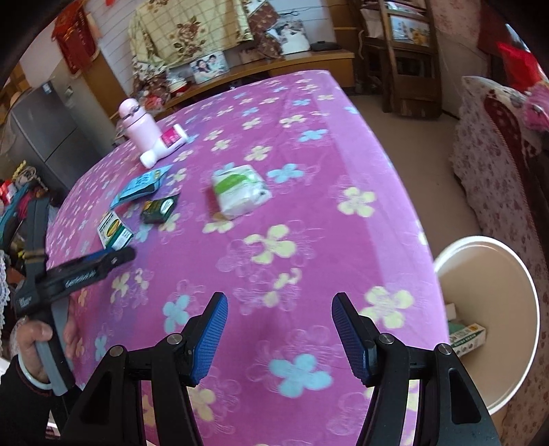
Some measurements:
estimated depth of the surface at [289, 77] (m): 0.508
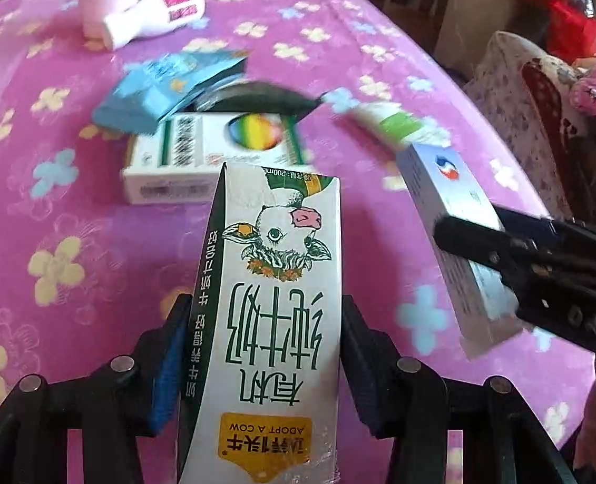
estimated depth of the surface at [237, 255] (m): 0.104
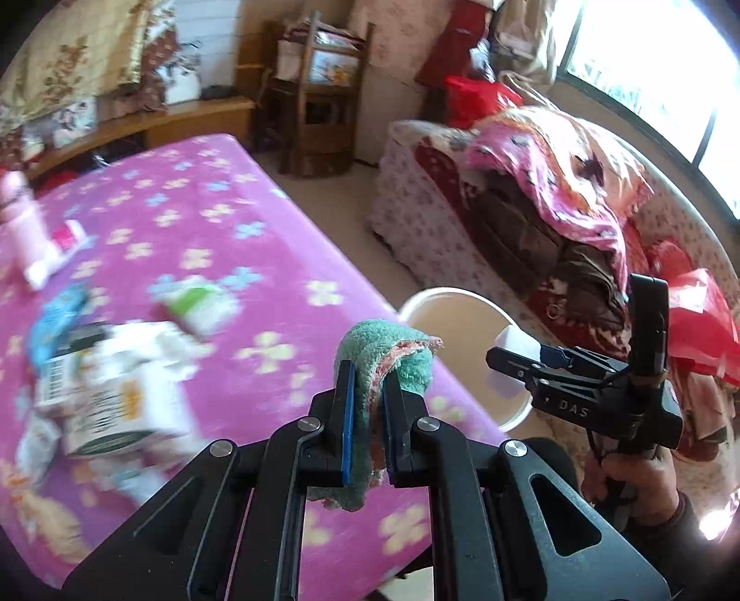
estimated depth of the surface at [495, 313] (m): 0.494
